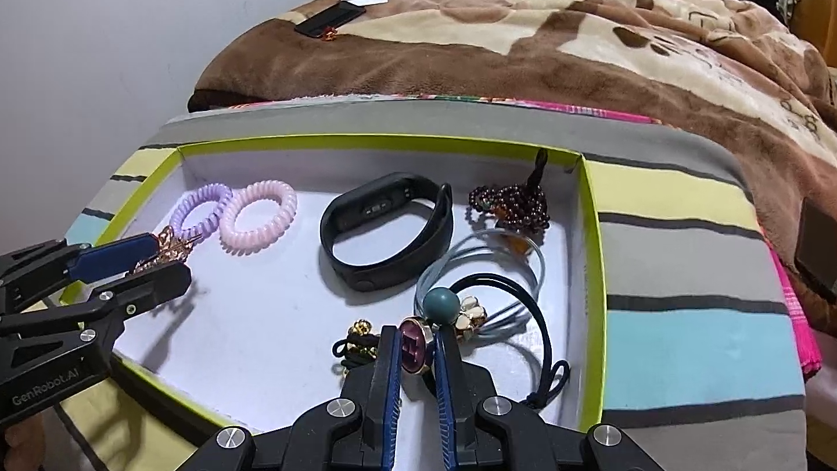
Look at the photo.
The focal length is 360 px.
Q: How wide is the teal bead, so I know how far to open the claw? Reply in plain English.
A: About 1.3cm across.
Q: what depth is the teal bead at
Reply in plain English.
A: Close to 12.1cm.
